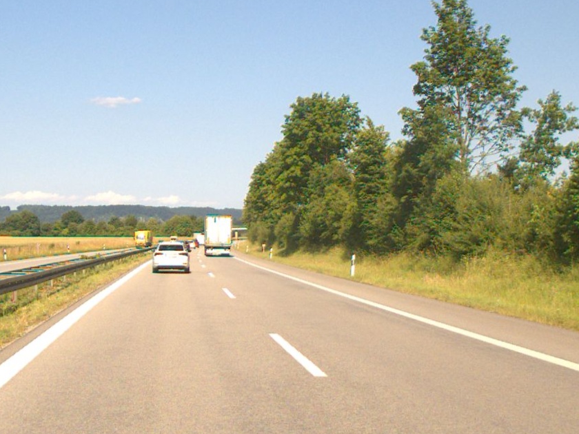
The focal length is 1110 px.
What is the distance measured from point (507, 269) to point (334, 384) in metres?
28.8

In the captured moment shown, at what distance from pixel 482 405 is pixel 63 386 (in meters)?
4.24

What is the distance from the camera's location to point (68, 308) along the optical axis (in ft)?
80.3

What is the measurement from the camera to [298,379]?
12.5 meters

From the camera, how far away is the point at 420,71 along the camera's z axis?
53510mm

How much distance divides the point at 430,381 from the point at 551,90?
134 feet

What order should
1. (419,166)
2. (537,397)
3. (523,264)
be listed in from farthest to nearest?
(419,166) → (523,264) → (537,397)

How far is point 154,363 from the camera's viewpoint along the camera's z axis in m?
13.9

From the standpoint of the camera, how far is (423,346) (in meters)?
17.3

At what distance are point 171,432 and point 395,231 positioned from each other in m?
50.1

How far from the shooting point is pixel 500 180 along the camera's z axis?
4633 cm

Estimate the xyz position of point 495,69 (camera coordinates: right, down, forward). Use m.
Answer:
(9.78, -6.67, 54.23)

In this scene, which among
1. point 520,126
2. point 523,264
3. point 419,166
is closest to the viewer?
point 523,264

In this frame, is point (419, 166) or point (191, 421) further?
point (419, 166)

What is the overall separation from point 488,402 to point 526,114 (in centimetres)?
4289

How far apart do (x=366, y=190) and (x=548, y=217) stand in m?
33.5

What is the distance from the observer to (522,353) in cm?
1682

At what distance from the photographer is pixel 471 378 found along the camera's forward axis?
1315 centimetres

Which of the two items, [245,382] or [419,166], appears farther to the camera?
[419,166]

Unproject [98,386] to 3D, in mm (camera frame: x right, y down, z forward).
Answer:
(-2022, 1707, 11625)

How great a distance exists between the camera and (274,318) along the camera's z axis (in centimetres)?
2253

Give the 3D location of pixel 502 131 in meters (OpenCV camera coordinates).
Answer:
(10.43, -4.00, 55.94)
